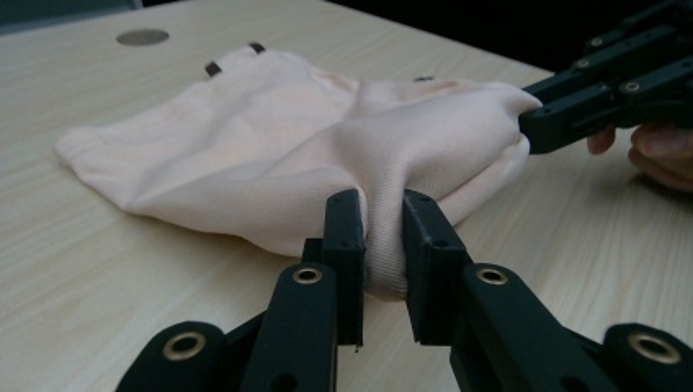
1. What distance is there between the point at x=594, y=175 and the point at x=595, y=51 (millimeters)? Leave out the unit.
88
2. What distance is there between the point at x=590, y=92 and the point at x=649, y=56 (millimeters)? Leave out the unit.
50
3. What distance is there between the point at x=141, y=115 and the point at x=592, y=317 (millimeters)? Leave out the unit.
292
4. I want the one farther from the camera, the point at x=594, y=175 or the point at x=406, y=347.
point at x=594, y=175
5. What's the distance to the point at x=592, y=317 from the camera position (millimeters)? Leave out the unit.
164
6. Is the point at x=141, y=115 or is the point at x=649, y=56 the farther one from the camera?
point at x=141, y=115
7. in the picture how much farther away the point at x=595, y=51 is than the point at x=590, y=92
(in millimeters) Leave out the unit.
30
